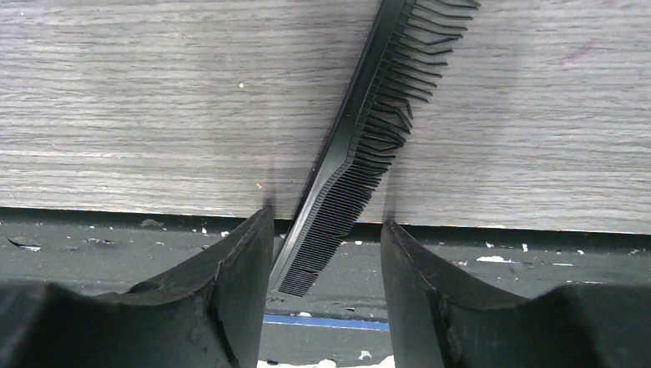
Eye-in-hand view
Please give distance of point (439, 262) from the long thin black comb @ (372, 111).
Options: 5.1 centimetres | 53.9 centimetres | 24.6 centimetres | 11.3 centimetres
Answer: 5.1 centimetres
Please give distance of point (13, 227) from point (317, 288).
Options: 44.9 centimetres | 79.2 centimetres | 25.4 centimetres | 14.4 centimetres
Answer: 14.4 centimetres
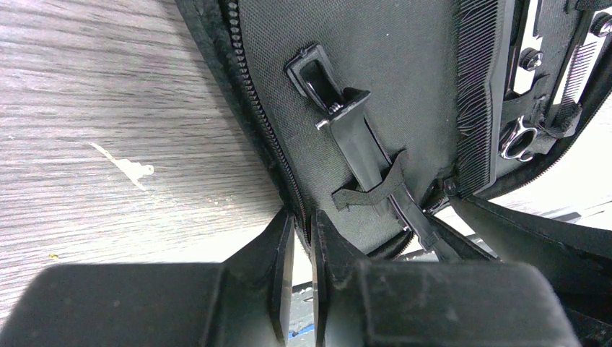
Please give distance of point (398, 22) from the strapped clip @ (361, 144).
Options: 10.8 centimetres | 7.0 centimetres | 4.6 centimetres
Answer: 4.6 centimetres
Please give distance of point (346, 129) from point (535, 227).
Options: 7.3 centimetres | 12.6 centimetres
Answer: 12.6 centimetres
